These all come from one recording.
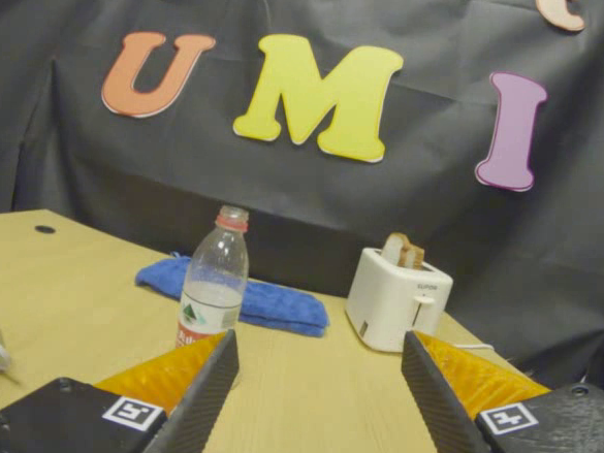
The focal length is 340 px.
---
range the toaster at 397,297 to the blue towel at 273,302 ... 22 cm
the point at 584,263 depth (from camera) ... 56 cm
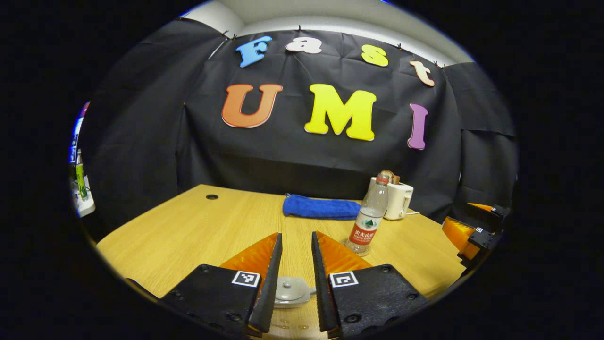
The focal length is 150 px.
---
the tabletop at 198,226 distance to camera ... 30 cm
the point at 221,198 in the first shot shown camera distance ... 75 cm
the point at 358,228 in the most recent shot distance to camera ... 28 cm
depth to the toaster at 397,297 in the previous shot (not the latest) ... 50 cm
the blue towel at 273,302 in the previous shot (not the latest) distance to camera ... 59 cm
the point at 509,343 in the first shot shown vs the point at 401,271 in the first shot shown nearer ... the point at 401,271 in the first shot shown
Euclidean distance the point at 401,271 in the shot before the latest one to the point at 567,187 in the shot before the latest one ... 49 cm
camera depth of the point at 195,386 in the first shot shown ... 10 cm
